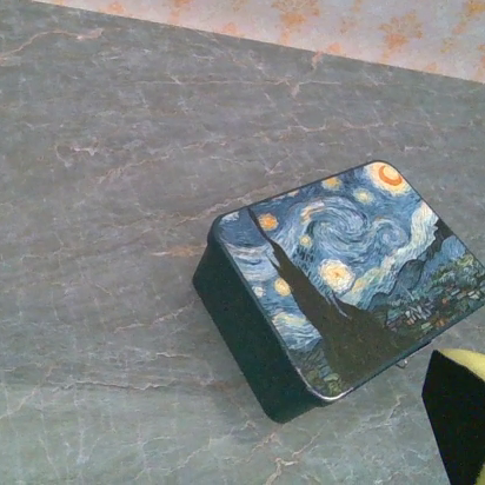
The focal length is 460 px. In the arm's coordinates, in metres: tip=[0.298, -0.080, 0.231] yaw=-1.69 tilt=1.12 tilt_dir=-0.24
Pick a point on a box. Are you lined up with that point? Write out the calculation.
Box: at (349, 279)
Going straight down, the gripper lands: below the picture
Offset right in the picture ≈ 0.135 m
Offset up in the picture ≈ 0.113 m
Picture right, in the arm's axes = (cos(yaw), sin(yaw)) = (cos(-1.69), sin(-1.69)) = (-0.119, -0.993)
Picture up, in the arm's axes = (-sin(yaw), cos(yaw)) = (0.993, -0.119)
Move = offset right × picture right + offset up × picture up = 0.135 × (-0.119, -0.993) + 0.113 × (0.993, -0.119) = (0.096, -0.148) m
Target = tip + move = (0.298, -0.080) + (0.096, -0.148) = (0.394, -0.228) m
Distance to move = √(0.096² + (-0.148)²) = 0.176 m
Lined up (within 0.02 m)? 0.176 ≥ 0.02, so no
